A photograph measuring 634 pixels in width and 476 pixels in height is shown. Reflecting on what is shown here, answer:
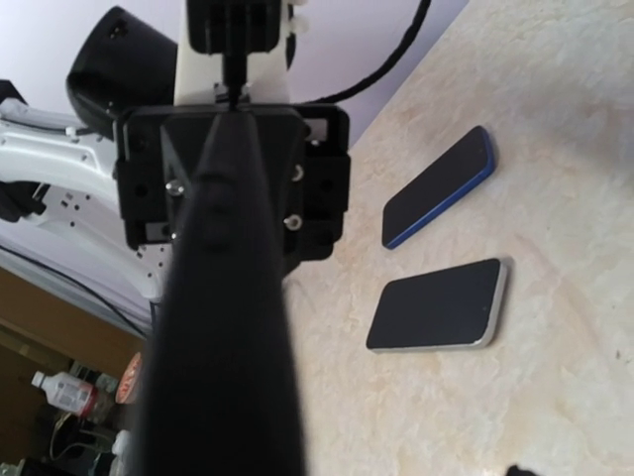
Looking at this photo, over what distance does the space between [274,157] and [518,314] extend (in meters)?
0.238

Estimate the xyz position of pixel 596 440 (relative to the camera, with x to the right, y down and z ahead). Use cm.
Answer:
(15.2, 10.8, 23.9)

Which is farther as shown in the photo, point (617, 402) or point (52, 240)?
point (52, 240)

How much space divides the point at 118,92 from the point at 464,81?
1.416 ft

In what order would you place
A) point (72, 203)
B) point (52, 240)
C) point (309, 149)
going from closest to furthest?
point (309, 149) → point (72, 203) → point (52, 240)

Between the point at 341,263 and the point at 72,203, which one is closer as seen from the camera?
the point at 72,203

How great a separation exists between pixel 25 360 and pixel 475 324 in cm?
546.7

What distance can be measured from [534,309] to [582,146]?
0.443ft

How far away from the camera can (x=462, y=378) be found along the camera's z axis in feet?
1.137

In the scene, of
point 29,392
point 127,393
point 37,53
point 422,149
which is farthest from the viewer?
point 29,392

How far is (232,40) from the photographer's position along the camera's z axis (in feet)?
0.572

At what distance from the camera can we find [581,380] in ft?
0.873

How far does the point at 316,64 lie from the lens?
2.426ft

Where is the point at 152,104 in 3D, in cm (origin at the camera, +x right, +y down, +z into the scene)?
(-8.7, -7.2, 26.2)

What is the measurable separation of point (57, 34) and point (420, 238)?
0.593m

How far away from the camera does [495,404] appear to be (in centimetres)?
31.0

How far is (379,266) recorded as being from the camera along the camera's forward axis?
0.521m

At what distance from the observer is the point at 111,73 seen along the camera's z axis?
0.827 feet

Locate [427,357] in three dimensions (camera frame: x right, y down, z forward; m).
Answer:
(0.091, 0.094, 0.390)

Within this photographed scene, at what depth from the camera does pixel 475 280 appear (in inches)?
14.67

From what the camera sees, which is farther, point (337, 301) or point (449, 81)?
point (449, 81)

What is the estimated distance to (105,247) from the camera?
0.547m

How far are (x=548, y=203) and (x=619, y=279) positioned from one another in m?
0.098
